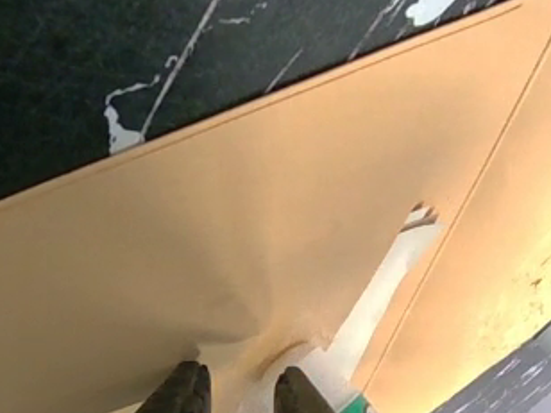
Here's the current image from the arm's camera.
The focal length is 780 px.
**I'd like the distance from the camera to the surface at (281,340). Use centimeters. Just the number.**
15.7

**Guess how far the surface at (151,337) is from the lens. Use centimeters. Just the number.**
12.2

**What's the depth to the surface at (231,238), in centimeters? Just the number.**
11.5

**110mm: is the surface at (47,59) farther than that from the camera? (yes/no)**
no

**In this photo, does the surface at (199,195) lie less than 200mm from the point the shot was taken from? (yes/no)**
yes

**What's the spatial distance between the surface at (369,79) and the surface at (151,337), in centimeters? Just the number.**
5.2

